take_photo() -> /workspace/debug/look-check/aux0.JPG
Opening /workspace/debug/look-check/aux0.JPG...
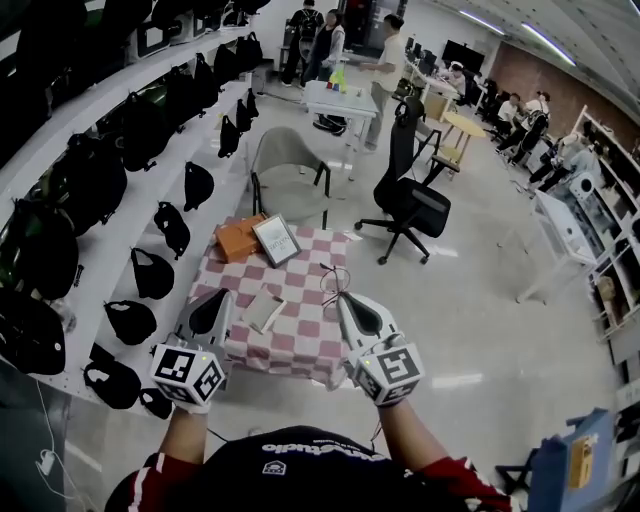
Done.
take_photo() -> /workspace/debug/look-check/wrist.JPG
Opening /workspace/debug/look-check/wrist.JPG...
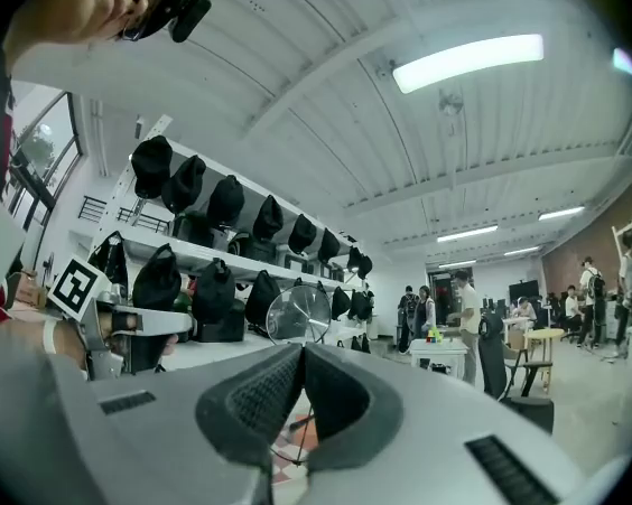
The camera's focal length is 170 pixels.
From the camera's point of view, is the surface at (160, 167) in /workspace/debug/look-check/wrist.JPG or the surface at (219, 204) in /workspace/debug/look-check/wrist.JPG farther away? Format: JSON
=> {"estimate": "surface at (219, 204) in /workspace/debug/look-check/wrist.JPG"}
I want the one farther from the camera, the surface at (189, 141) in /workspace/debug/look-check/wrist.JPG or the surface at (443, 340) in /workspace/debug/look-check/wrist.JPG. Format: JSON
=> {"estimate": "surface at (443, 340) in /workspace/debug/look-check/wrist.JPG"}
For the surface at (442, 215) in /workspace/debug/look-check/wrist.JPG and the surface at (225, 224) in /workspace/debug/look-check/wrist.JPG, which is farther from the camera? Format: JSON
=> {"estimate": "surface at (442, 215) in /workspace/debug/look-check/wrist.JPG"}
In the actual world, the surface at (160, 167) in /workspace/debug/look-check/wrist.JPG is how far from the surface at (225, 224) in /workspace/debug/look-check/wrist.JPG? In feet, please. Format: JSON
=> {"estimate_ft": 1.1}
